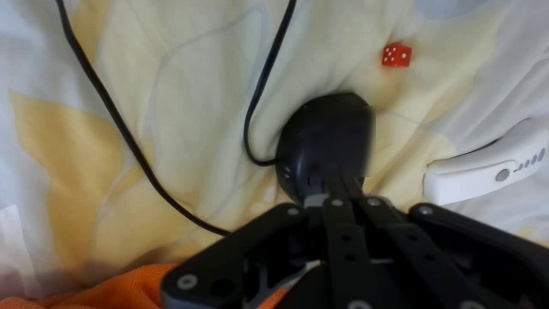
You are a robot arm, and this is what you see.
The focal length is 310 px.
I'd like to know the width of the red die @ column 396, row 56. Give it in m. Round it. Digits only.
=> 0.02
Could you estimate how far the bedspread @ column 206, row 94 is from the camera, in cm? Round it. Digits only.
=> 22
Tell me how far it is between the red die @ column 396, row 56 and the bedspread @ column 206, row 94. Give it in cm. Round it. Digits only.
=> 15
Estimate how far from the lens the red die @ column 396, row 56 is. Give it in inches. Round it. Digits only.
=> 9
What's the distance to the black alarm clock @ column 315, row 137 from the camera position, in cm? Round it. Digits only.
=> 22
